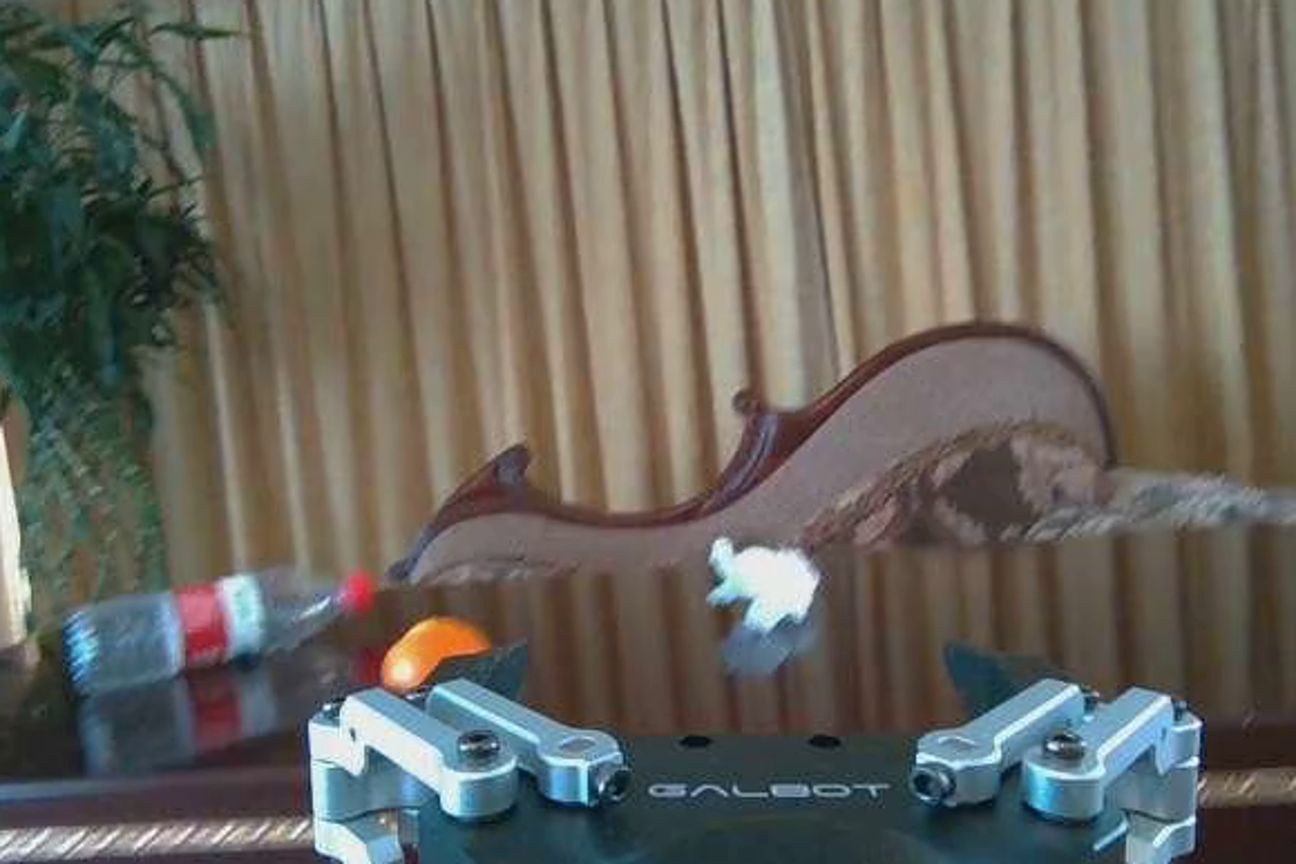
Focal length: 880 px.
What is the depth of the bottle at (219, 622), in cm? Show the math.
Actual span ≈ 5.9 cm
Endpoints: (211, 582), (227, 659)
Span in the image = √((227 - 211)² + (659 - 582)²) = 79 px
Depth = focal length × actual span / span in the image = 880 × 5.9 / 79 = 65.7 cm
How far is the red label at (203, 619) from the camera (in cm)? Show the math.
Actual span ≈ 5.9 cm
Endpoints: (199, 587), (209, 665)
Span in the image = √((209 - 199)² + (665 - 587)²) = 79 px
Depth = focal length × actual span / span in the image = 880 × 5.9 / 79 = 65.7 cm
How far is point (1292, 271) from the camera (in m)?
2.417
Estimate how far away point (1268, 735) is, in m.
0.406
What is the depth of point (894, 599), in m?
0.641
